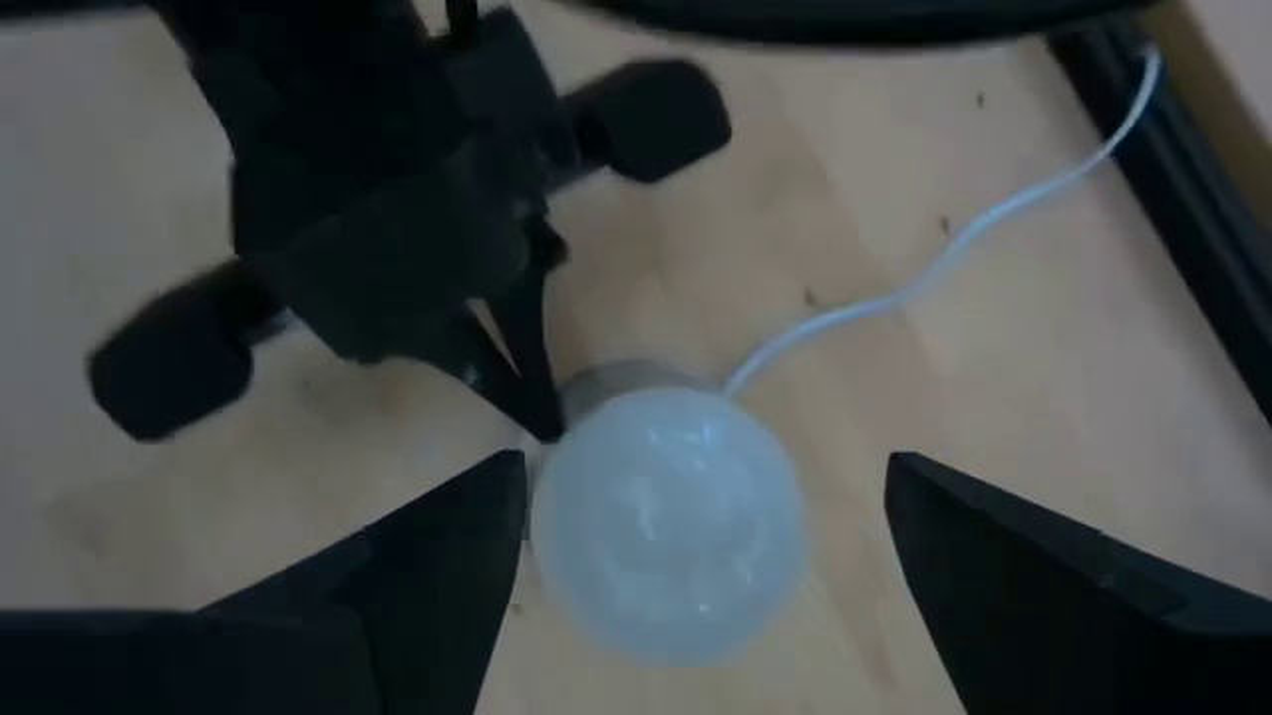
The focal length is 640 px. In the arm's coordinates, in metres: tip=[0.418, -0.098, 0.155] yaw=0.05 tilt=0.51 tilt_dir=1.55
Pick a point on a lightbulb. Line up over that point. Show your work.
Lightbulb: pixel (668, 543)
Going straight down, the gripper lands at: (687, 465)
Error right in the picture ≈ -0.004 m
Error up in the picture ≈ -0.016 m
Picture right, in the arm's axes = (cos(yaw), sin(yaw)) = (cos(0.05), sin(0.05)) = (0.999, 0.050)
Picture up, in the arm's axes = (-sin(yaw), cos(yaw)) = (-0.050, 0.999)
Move = error right × picture right + error up × picture up = -0.004 × (0.999, 0.050) + (-0.016) × (-0.050, 0.999) = (-0.003, -0.016) m
Target = tip + move = (0.418, -0.098) + (-0.003, -0.016) = (0.415, -0.114) m
Length of the move = √((-0.003)² + (-0.016)²) = 0.016 m
Lined up already (within 0.02 m)? 0.016 < 0.02, so yes
